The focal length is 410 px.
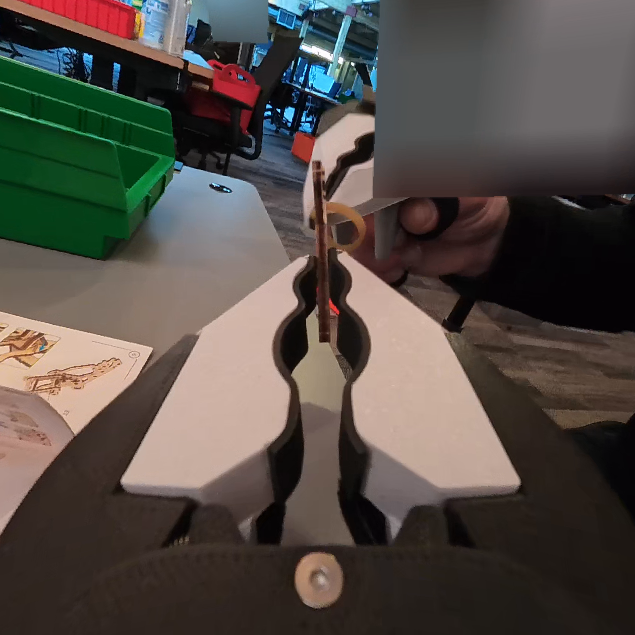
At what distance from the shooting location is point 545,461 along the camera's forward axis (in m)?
0.068

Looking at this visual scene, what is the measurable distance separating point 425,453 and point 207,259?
36.8cm

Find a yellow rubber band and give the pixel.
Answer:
(358,228)

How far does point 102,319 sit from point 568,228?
348mm

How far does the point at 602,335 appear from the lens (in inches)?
111.38

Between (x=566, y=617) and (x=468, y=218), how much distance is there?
0.231 metres

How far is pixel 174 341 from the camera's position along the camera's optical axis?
0.937ft

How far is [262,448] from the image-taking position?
0.070 metres

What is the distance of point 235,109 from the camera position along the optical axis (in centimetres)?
196.8

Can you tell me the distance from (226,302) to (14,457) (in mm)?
196

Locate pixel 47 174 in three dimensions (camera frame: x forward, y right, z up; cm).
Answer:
(29.0, -19.6, 10.5)

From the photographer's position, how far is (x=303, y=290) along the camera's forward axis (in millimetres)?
116

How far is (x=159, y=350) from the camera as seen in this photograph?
0.272m

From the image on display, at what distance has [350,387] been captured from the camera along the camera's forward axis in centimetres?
8.2

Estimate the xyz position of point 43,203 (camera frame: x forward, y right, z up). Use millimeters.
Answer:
(304, -207, 88)
